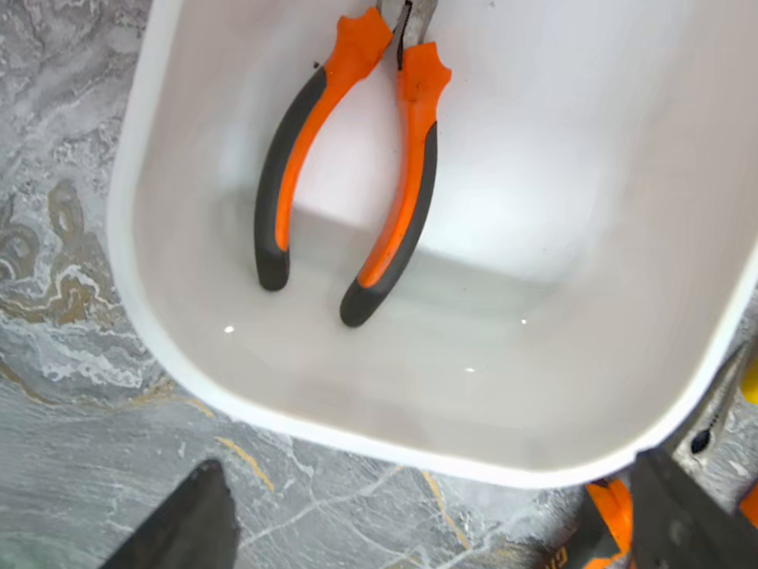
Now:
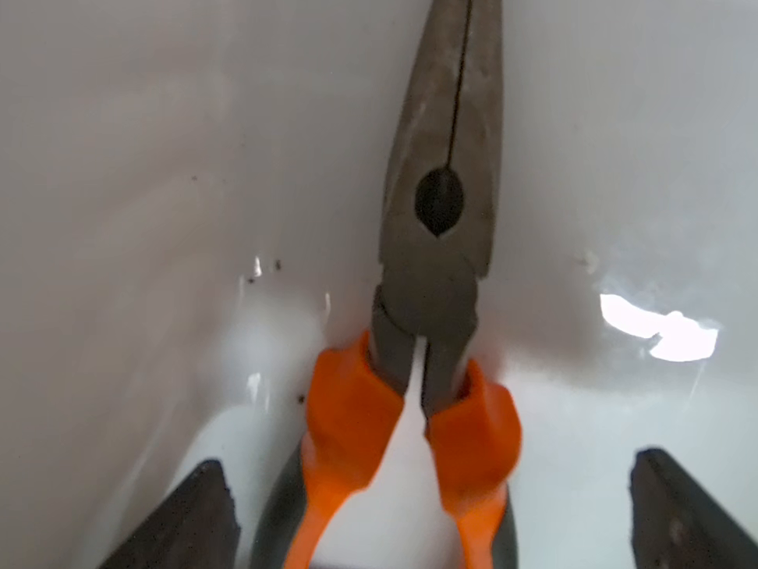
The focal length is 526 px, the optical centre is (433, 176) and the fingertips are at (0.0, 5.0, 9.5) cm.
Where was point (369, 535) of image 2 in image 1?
[336, 182]
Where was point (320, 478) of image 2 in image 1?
[340, 67]
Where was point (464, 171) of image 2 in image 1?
out of view
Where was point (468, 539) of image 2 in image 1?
[413, 130]
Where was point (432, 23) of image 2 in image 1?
out of view
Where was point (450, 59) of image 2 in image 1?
out of view
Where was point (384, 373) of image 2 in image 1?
[384, 17]
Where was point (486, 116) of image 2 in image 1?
out of view
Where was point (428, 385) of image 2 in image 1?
[405, 35]
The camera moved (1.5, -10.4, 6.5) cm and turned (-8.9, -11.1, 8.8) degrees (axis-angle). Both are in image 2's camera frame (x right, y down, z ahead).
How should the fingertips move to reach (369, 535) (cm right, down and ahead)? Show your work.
In image 1: (336, 182)
Lens distortion: small
Without the rotation = (336, 182) rotated by (8.9, 11.1, -8.8) degrees = (434, 107)
Shift in y = 107 − 535 = -428 px
Pixels from centre = 107 − 176 = -69 px
Depth = (focal length × move down − pixels from centre × move ahead) / shift = (526 × (-10.4) − (-69) × 6.5) / (-428) = (-5470.4 − (-448.5)) / (-428) = -5021.9 / (-428) = 11.7 cm
Right of the camera ≈ -1.4 cm
Down from the camera ≈ 7.5 cm
Offset = (right, down, depth) − fingertips = (-1.4, 7.5, 11.7) − (0.0, 5.0, 9.5) = (-1.4, 2.5, 2.2) cm
Would the fingertips close on that exact spot? no
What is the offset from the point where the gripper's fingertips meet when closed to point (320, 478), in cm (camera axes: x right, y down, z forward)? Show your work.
In image 1: (340, 67)
Lens distortion: small
Without the rotation = (340, 67) rotated by (8.9, 11.1, -8.8) degrees = (419, -10)
Shift in y = -10 − 478 = -488 px
Pixels from centre = -10 − 176 = -186 px
Depth = (focal length × move down − pixels from centre × move ahead) / shift = (526 × (-10.4) − (-186) × 6.5) / (-488) = (-5470.4 − (-1209)) / (-488) = -4261.4 / (-488) = 8.7 cm
Right of the camera ≈ -1.9 cm
Down from the camera ≈ 4.7 cm
Offset = (right, down, depth) − fingertips = (-1.9, 4.7, 8.7) − (0.0, 5.0, 9.5) = (-1.9, -0.3, -0.8) cm
Would the fingertips close on that exact spot? yes
